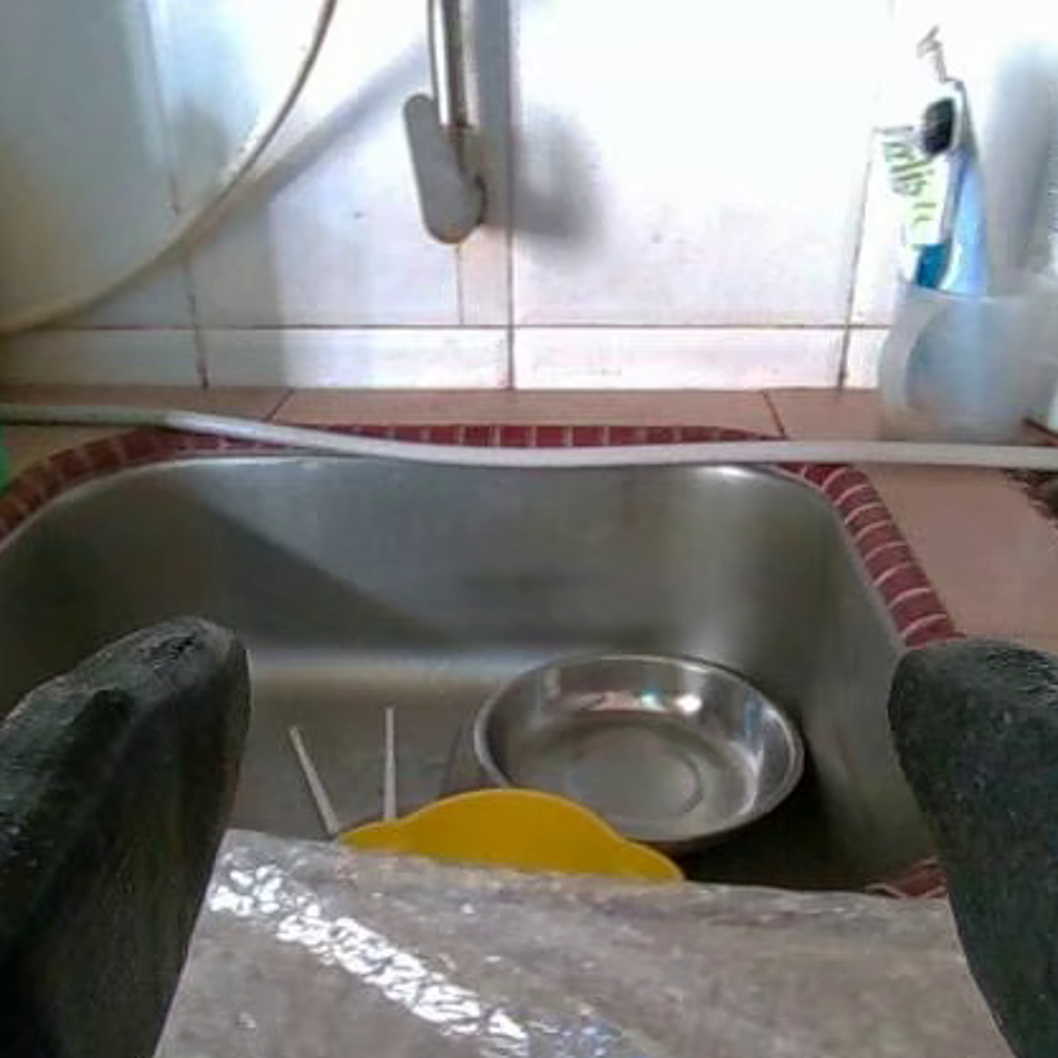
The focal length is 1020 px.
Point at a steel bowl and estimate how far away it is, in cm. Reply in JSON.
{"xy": [668, 747], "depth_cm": 55.5}
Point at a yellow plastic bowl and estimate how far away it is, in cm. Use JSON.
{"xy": [526, 830], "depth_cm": 44.3}
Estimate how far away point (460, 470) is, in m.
0.555
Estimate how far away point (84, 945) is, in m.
0.066
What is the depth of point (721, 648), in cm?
56.2
